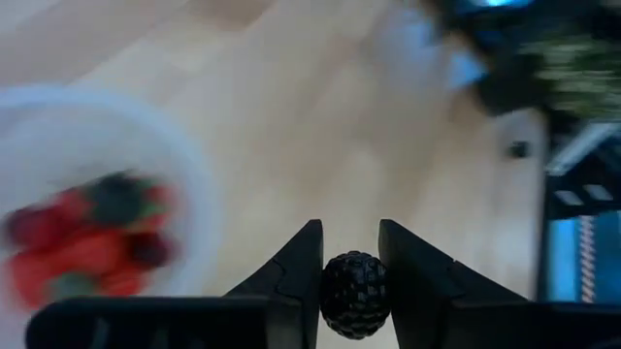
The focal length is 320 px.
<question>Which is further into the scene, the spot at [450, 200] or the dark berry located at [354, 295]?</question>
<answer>That's the spot at [450, 200].</answer>
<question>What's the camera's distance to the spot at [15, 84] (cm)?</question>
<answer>I'd estimate 18.9 cm.</answer>
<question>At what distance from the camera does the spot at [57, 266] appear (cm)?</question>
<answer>Maybe 16.9 cm.</answer>
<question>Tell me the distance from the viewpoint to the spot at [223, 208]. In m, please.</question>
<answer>Approximately 0.227 m.</answer>
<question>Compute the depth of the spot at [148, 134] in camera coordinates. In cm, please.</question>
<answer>Approximately 21.8 cm.</answer>
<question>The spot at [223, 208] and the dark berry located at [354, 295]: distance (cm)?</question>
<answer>About 16.2 cm, straight-line.</answer>
